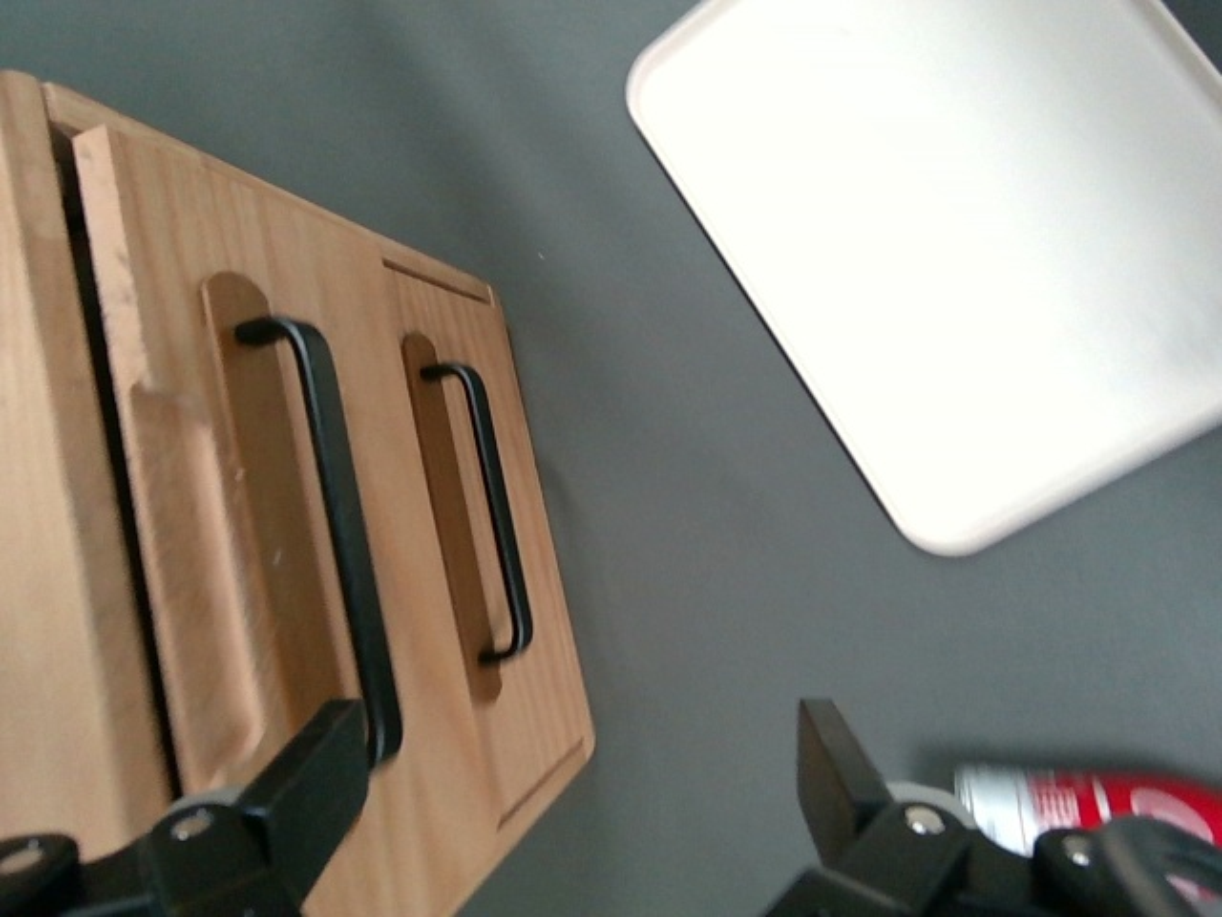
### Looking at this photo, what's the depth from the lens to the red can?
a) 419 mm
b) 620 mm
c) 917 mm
a) 419 mm

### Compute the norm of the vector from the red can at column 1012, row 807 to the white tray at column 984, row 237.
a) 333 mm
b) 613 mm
a) 333 mm

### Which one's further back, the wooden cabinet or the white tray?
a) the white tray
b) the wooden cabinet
a) the white tray

